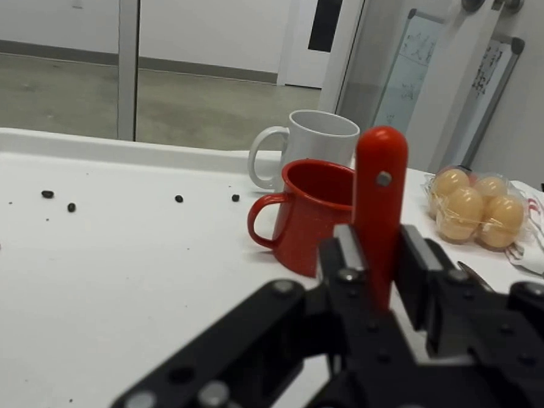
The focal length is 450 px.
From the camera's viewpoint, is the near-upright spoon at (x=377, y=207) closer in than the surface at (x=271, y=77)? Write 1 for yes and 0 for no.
1
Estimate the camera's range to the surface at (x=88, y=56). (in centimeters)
292.5 cm
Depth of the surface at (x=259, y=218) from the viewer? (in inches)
18.3 in
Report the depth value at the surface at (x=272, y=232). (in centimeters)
44.8 cm
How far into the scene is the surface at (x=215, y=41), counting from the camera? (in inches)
121.8 in
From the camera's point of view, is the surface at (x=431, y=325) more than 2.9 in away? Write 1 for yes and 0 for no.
1
